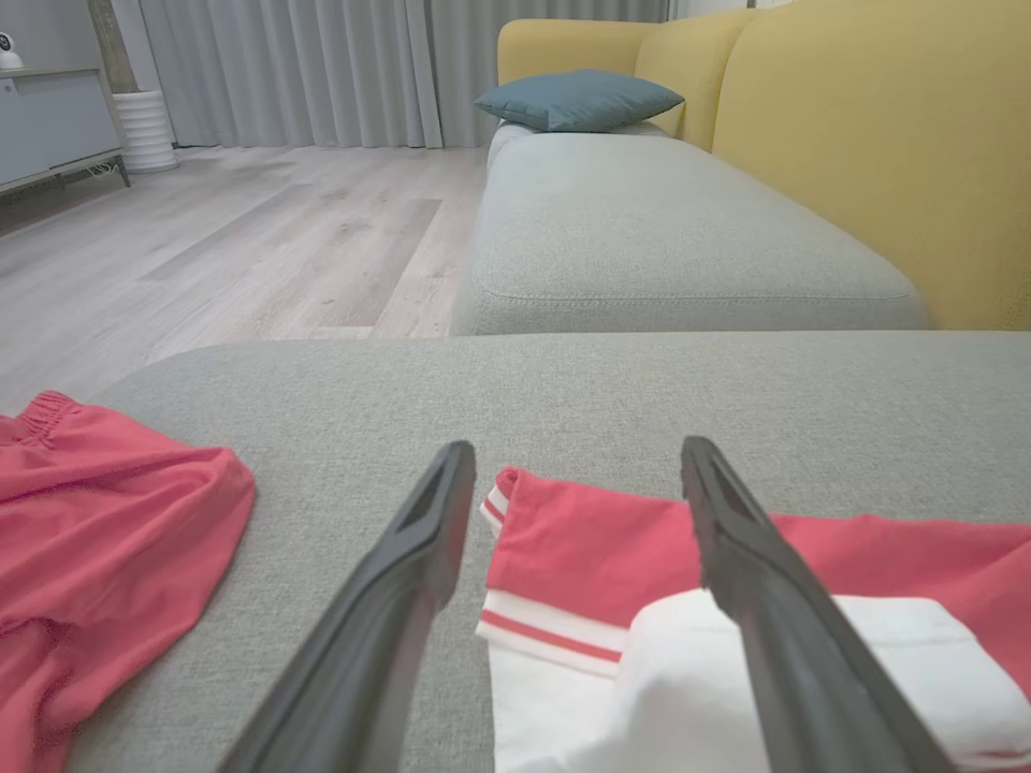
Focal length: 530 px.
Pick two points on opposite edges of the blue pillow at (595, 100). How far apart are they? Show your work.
Real span: about 65.4 cm
Endpoints: (477, 100), (683, 100)
Apparent span = 683 - 477 = 206 px
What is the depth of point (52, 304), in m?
1.288
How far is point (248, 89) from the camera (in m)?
3.116
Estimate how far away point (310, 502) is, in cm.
24.0
